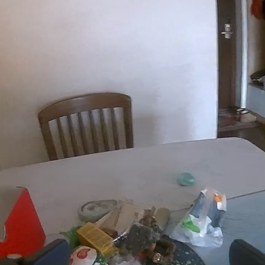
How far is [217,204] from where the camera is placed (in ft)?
1.25

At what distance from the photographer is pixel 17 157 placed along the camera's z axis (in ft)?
3.94

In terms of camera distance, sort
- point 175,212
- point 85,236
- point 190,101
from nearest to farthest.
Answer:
point 85,236 < point 175,212 < point 190,101

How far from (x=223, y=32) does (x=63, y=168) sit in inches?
103.32

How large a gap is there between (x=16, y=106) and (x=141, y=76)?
23.01 inches

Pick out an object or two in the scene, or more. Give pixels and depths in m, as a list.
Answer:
- grey oval case (100,208): 0.431 m
- plastic bag (201,222): 0.344 m
- yellow box (96,238): 0.342 m

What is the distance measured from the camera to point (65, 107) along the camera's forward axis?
1.12 m

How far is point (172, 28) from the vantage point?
3.924ft

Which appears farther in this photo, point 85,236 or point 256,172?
point 256,172

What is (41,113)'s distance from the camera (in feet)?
3.54

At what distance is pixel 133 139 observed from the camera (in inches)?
52.20

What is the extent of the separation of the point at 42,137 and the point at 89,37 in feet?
1.64

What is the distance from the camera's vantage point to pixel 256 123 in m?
2.44

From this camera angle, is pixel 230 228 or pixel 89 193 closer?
pixel 230 228

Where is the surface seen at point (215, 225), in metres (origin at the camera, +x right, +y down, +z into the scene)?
(0.124, 0.137, 0.372)

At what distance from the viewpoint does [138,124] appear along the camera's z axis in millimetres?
1310

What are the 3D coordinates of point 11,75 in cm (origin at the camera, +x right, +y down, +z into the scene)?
(-53.3, -26.7, 108.6)

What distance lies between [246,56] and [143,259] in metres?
2.45
